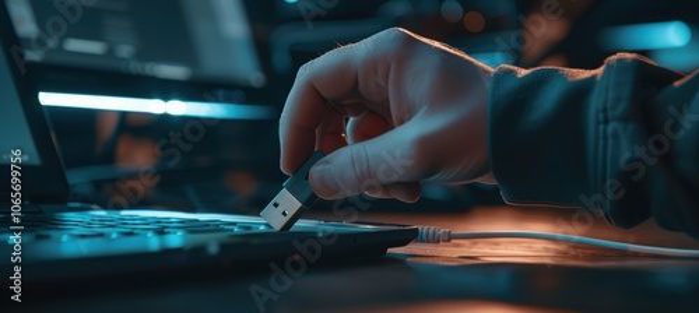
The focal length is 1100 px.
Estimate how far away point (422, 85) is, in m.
0.499
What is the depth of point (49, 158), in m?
0.699
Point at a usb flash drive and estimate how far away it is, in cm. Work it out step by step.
Pixel: (292, 197)
Edge pixels: (274, 228), (320, 151)
Apparent size = sqrt((320 - 274)^2 + (228 - 151)^2) = 90 px
Real size ≈ 4.3 cm
Depth = focal length * real size / apparent size = 1100 * 4.3 / 90 = 52.6 cm
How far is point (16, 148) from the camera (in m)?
0.679
